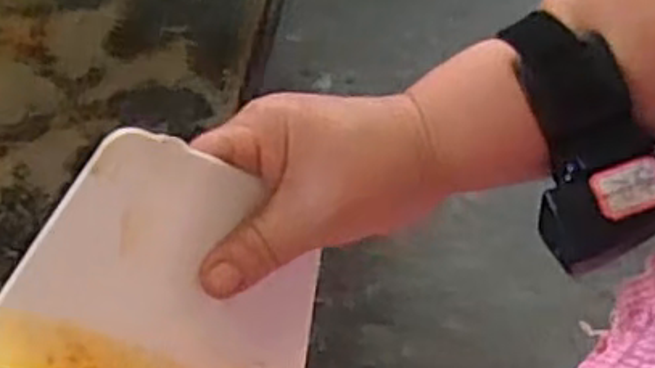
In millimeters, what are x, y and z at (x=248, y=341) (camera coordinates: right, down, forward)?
(-33, 66, 411)

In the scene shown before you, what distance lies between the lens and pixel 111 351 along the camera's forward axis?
1.201ft

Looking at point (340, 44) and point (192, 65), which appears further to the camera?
point (340, 44)

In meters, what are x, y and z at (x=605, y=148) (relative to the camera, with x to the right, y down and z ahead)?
(0.113, -0.015, 0.398)

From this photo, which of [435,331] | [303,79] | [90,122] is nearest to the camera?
[90,122]

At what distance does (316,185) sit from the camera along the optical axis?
0.377 m

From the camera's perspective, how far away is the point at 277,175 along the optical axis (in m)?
0.382

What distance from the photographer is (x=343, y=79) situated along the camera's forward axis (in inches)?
63.41

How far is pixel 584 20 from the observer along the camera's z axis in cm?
38.4

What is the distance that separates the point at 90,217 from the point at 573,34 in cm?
20.0

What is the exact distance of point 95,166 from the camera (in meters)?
0.340

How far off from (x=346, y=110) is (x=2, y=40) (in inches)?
12.65

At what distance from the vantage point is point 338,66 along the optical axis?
1.651 m

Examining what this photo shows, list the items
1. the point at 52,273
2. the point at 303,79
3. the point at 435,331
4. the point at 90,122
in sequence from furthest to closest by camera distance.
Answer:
1. the point at 303,79
2. the point at 435,331
3. the point at 90,122
4. the point at 52,273

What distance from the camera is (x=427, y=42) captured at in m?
1.685

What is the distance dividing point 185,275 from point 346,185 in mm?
73

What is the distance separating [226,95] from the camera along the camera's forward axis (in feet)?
2.001

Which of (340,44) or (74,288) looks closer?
(74,288)

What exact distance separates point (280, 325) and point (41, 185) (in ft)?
0.753

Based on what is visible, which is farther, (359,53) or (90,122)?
(359,53)

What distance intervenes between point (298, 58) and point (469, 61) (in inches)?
50.38

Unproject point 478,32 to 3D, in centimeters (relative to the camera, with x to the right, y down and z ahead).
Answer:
(26.9, -26.9, 173.1)

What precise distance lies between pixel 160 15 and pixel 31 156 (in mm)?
125
